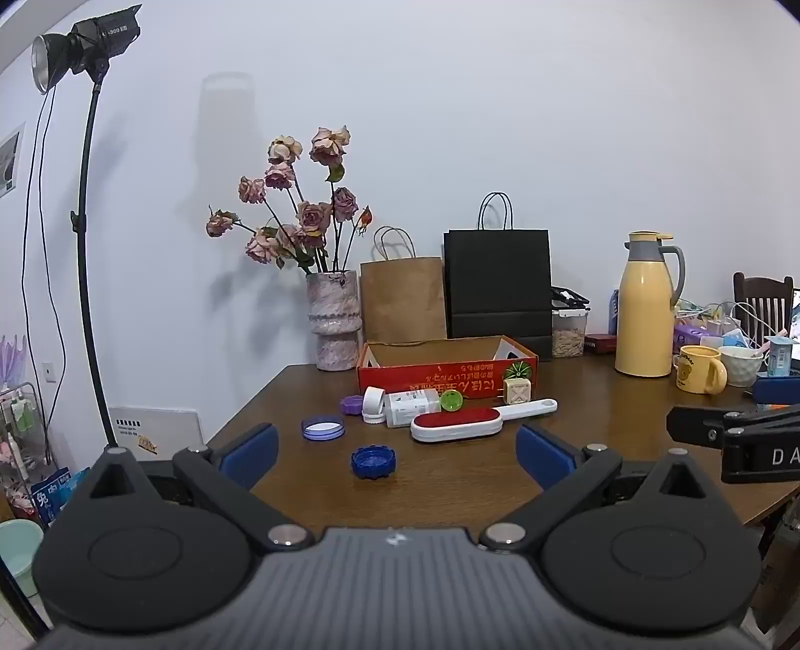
which farther the beige cube vs the black bag seen at (495, 271): the black bag
the dark blue cap seen at (376, 461) real width: 54 mm
the black bag seen at (495, 271) / the dark blue cap seen at (376, 461) distance: 598 mm
nearest pick (the brown bag seen at (401, 292), the dark blue cap seen at (376, 461)): the dark blue cap
the brown bag seen at (401, 292)–the beige cube seen at (515, 389) distance: 421 mm
